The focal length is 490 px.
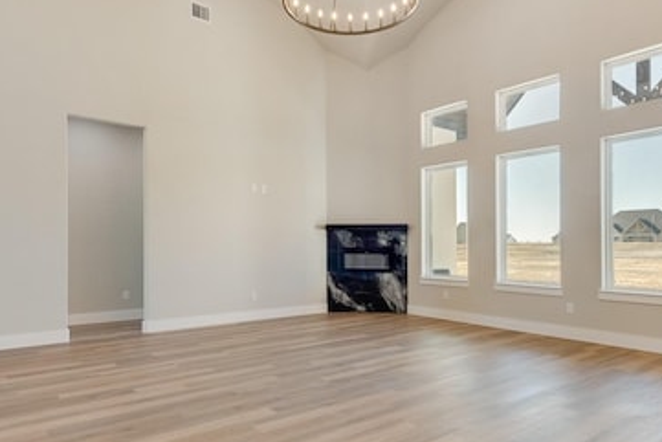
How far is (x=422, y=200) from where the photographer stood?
763 cm

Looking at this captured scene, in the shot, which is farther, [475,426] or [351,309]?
[351,309]

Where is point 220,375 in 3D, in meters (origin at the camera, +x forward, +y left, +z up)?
(4.10, 0.94, -1.32)

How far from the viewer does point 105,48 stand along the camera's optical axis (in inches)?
241

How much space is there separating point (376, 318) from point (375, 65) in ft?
13.8

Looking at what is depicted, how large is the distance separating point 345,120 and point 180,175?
3.08 metres

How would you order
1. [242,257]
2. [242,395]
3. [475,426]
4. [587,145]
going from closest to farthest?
[475,426], [242,395], [587,145], [242,257]

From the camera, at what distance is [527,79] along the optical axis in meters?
6.33

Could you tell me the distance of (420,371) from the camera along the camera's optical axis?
418 cm

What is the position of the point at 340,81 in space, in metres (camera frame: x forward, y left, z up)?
(8.46, -0.16, 2.33)

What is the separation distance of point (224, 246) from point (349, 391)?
12.7ft

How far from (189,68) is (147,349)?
12.5ft

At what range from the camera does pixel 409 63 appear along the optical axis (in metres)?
7.97

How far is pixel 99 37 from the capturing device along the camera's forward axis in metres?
6.08

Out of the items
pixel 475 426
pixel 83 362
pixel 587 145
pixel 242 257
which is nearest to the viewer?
pixel 475 426

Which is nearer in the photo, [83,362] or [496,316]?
[83,362]

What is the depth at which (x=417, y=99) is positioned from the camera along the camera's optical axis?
7.80m

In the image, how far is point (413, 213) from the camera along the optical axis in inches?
304

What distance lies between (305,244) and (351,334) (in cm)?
232

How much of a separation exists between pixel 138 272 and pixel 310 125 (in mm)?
3601

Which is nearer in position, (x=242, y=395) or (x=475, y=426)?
(x=475, y=426)

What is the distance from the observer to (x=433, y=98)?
753cm

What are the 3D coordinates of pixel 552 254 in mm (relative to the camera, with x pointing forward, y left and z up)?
(6066, -2776, -430)
